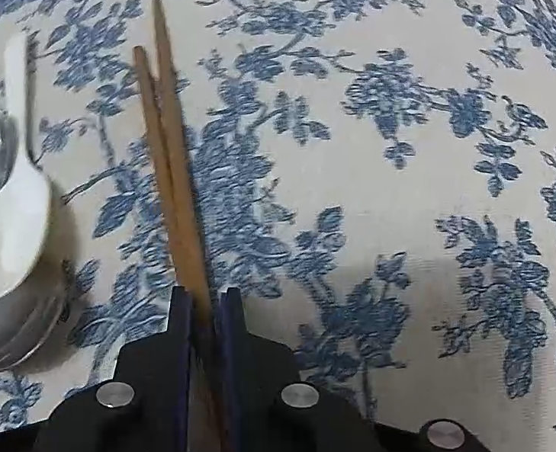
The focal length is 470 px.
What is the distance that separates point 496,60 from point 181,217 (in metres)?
0.153

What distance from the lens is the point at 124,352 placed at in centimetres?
9.1

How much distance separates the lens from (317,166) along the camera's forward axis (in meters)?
0.160

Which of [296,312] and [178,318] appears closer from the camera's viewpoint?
[178,318]

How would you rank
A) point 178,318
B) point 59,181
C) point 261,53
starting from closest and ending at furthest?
point 178,318 → point 59,181 → point 261,53

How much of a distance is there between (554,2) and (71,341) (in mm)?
287

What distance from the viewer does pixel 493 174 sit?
0.515 ft

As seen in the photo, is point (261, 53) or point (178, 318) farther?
point (261, 53)

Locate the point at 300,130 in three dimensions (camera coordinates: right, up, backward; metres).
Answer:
(0.008, 0.034, -0.168)

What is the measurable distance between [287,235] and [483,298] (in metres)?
0.065

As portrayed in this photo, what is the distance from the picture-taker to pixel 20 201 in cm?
14.6

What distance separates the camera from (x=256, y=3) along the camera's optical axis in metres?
0.208

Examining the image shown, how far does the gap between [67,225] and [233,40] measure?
107 mm

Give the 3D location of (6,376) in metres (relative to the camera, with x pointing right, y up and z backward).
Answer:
(-0.082, -0.049, -0.123)

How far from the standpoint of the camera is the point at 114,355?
0.128 meters

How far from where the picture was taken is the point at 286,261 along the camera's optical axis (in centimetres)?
14.2

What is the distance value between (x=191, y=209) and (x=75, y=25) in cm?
13.5

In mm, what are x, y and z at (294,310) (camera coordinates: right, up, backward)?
(5, -24, -135)

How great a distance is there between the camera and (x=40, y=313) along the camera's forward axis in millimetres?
114

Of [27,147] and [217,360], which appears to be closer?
[217,360]

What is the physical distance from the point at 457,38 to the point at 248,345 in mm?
171

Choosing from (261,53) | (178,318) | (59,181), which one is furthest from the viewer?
(261,53)

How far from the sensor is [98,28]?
0.204 m
